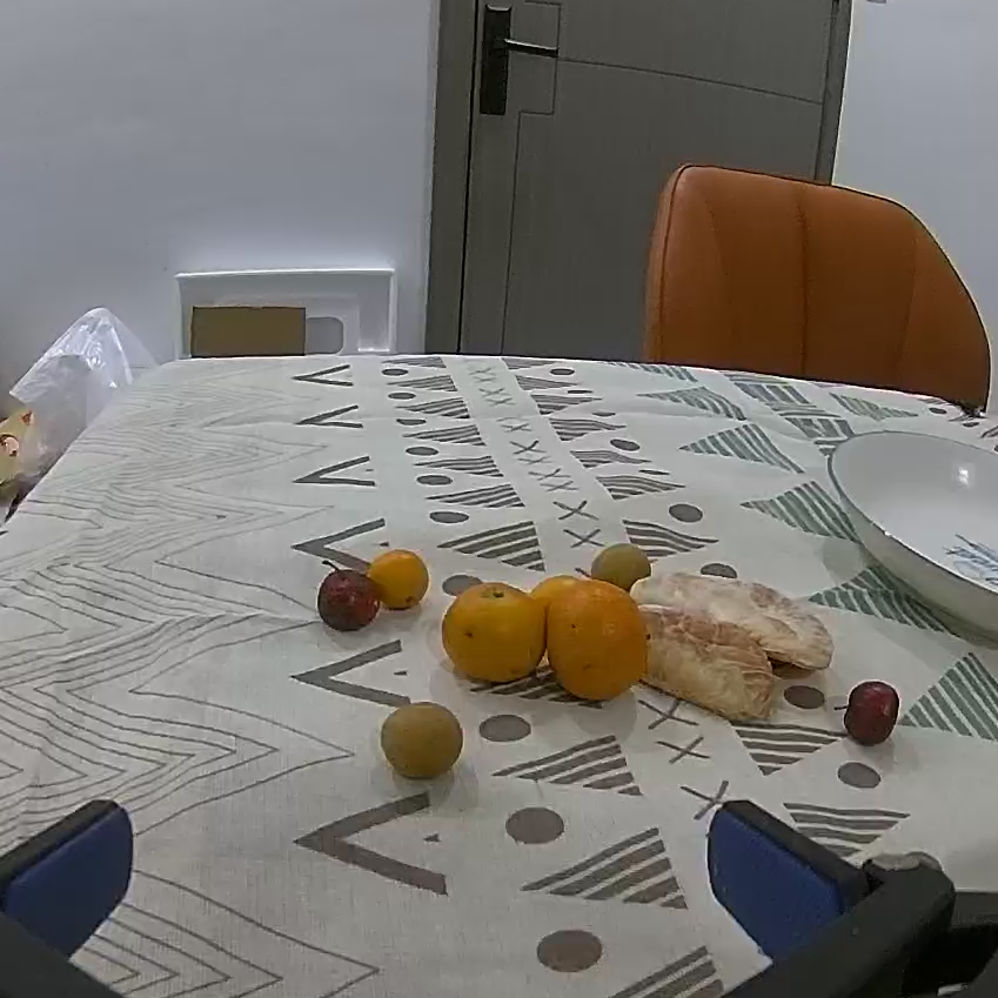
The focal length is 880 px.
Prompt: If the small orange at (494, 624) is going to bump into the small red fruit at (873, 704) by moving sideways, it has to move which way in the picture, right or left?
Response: right

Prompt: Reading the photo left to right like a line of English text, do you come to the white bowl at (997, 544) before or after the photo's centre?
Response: after

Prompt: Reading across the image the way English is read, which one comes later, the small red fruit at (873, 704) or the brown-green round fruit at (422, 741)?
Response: the small red fruit

